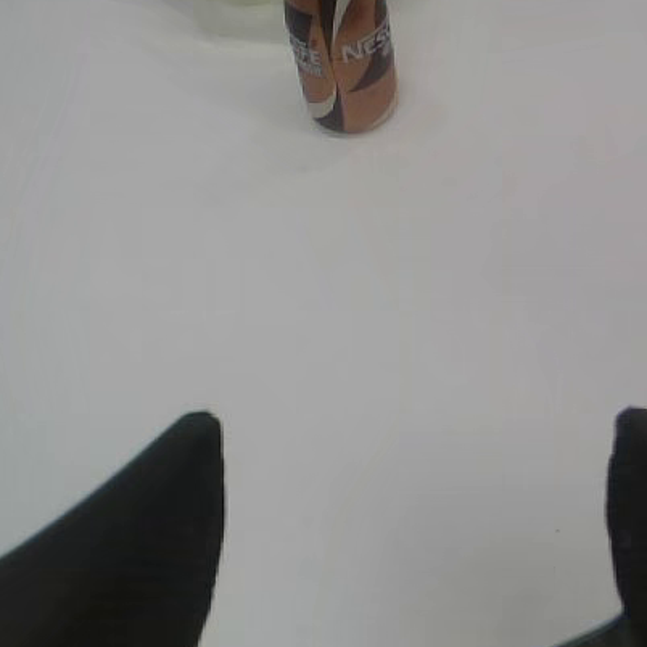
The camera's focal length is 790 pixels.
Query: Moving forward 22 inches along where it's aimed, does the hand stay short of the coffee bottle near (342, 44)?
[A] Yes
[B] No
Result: B
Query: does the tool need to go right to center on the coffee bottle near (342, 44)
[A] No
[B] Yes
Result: A
